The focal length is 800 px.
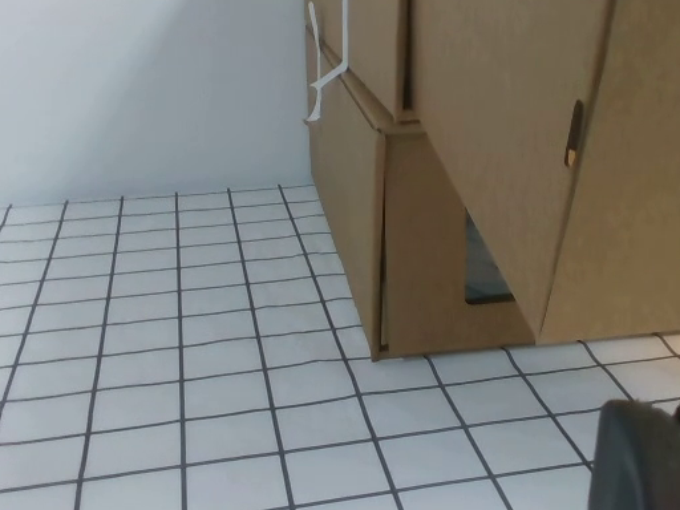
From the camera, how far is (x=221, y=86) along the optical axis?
652 mm

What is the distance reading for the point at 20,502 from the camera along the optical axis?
353mm

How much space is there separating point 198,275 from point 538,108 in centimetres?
34.9

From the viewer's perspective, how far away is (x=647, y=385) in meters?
0.43

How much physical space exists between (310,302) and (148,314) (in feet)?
0.33

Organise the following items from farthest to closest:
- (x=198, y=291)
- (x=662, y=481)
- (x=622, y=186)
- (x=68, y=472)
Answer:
(x=198, y=291) > (x=68, y=472) > (x=622, y=186) > (x=662, y=481)

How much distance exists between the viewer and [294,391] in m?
0.43

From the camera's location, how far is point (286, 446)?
38.5cm

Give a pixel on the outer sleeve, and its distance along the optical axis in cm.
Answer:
(351, 174), 48.1 cm

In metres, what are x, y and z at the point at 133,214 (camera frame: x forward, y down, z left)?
(0.652, -0.032, 0.166)

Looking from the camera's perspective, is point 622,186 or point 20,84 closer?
point 622,186

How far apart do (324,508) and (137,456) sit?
9.7 centimetres

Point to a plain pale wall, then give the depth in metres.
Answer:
(105, 68), 0.629 metres

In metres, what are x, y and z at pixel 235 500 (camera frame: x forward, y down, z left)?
(0.352, 0.108, 0.046)

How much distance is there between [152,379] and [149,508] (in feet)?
0.34

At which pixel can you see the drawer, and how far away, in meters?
(650, 134), 0.227 meters

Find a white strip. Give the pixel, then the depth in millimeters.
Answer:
[319,83], 570 millimeters

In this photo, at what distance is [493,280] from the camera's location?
1.439 feet

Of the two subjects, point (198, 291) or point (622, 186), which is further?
point (198, 291)

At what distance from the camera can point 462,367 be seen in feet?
1.47

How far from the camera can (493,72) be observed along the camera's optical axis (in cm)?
28.5
